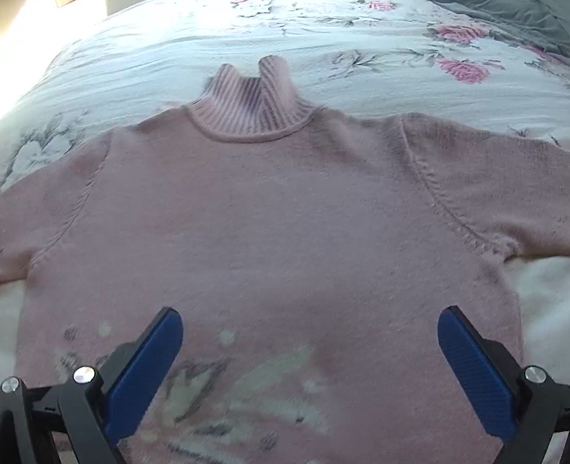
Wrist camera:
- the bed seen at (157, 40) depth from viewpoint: 53cm
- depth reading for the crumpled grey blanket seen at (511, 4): 52cm
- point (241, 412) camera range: 19cm
